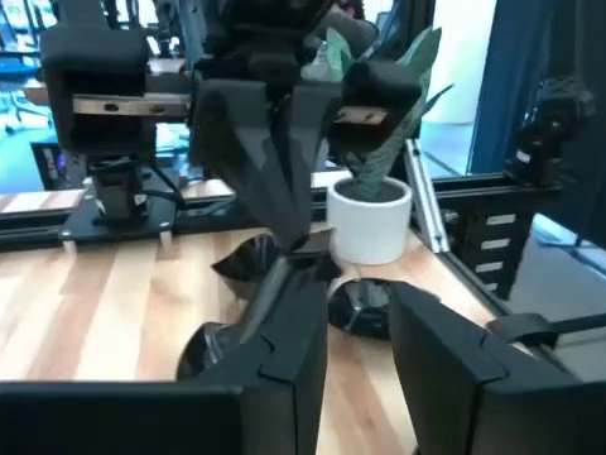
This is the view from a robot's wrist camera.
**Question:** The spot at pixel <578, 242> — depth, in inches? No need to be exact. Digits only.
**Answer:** 89

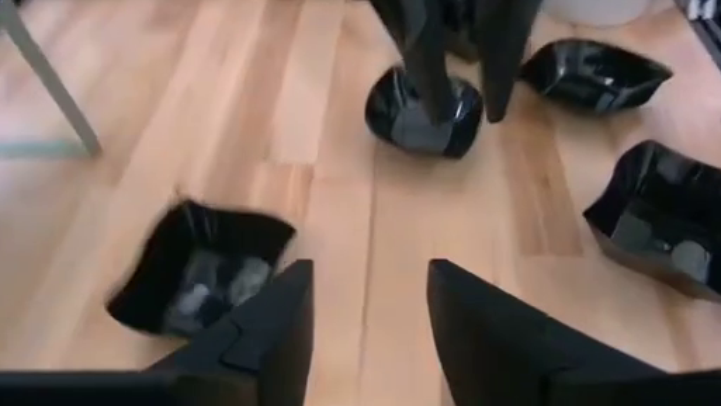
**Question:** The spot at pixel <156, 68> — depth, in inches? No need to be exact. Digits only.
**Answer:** 17

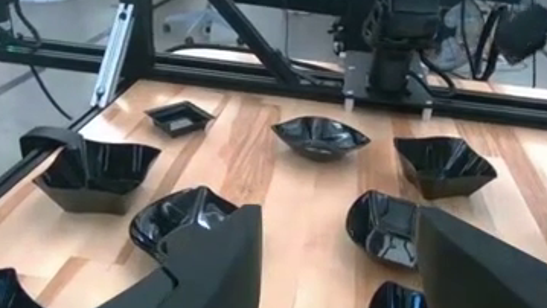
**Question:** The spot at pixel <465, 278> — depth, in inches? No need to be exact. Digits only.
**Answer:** 3

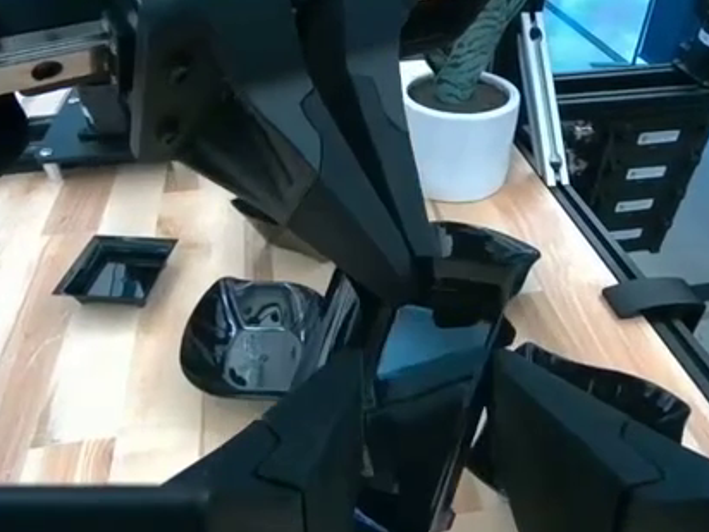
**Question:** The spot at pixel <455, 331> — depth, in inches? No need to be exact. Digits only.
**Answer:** 5

